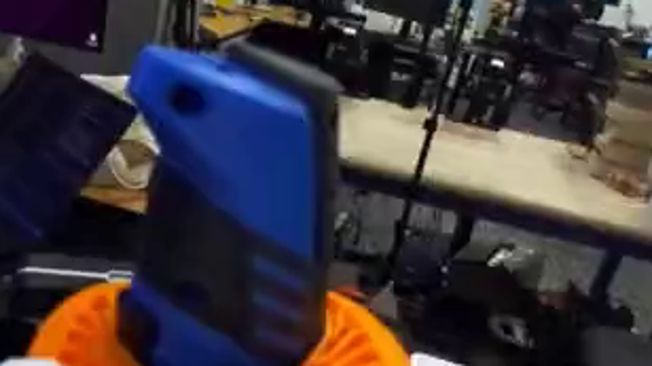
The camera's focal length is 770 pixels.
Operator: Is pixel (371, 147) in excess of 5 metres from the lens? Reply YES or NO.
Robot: NO
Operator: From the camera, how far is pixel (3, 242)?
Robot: The camera is 0.88 metres from pixel (3, 242).
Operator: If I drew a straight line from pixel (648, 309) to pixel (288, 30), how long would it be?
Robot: Around 2.01 metres.
